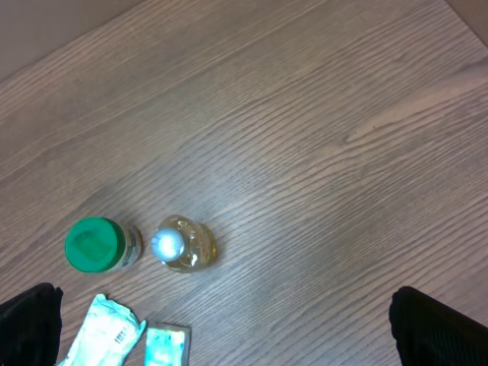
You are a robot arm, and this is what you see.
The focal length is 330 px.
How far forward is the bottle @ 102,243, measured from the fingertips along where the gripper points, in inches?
Roughly 10 in.
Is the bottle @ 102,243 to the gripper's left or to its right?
Left.
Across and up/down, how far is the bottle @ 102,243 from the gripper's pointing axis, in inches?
Left by 6 in, down by 6 in.
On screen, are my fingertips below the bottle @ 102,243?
Yes.
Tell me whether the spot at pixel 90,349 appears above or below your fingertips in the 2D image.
Below.
